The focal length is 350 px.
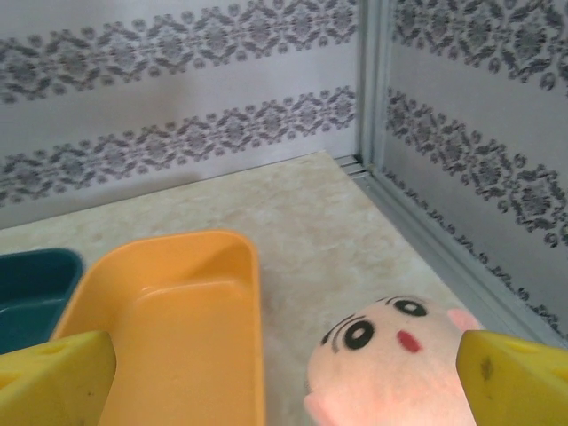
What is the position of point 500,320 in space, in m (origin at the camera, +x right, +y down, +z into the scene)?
(0.216, 0.104, 0.346)

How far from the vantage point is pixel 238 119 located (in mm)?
528

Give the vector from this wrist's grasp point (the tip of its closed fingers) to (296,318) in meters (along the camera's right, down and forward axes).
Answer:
(0.012, 0.063, 0.247)

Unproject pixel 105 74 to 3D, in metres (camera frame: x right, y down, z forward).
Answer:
(-0.230, -0.183, 0.444)

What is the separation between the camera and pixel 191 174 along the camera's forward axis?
1.823ft

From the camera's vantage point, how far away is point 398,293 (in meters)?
0.350

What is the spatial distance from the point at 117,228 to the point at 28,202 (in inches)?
5.78

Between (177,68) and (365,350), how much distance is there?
424 millimetres

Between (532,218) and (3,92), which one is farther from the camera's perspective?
(3,92)

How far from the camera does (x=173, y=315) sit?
0.351 meters

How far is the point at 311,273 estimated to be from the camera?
383 millimetres

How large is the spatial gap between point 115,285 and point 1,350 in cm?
12.6

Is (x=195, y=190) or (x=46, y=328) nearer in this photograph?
(x=46, y=328)

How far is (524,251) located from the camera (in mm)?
356

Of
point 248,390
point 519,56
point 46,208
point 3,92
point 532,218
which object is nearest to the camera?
point 248,390

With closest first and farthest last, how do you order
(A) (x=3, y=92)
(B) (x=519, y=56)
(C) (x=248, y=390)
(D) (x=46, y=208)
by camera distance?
(C) (x=248, y=390) < (B) (x=519, y=56) < (A) (x=3, y=92) < (D) (x=46, y=208)

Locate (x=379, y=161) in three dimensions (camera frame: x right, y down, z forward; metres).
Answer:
(0.164, -0.094, 0.600)

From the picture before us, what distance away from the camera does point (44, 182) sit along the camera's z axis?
19.53 inches

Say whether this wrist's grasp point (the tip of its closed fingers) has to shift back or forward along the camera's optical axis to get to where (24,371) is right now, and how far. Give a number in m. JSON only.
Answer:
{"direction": "back", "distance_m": 0.024}

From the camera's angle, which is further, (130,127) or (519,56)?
(130,127)

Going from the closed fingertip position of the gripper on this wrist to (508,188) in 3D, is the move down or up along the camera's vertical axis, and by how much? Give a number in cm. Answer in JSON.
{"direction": "up", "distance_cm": 6.4}

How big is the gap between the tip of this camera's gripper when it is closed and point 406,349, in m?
0.140

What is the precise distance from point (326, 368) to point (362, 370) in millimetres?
25

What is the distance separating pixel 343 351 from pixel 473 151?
0.294 metres

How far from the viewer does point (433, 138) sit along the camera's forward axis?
454 mm

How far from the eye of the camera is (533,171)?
1.061 ft

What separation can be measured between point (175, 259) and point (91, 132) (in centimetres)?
24.9
